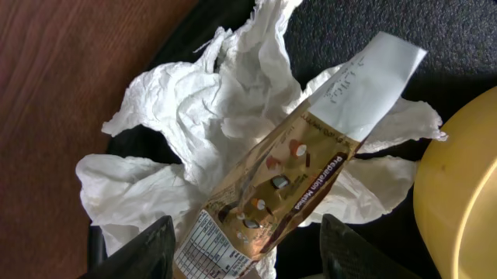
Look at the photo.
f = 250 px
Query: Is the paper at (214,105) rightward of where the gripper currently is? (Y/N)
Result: N
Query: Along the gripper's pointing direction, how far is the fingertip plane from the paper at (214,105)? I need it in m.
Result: 0.023 m
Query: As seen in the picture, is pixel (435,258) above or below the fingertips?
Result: below
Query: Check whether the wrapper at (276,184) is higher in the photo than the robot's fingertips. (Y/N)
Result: Y
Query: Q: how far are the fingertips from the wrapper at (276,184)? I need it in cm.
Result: 3.0 cm
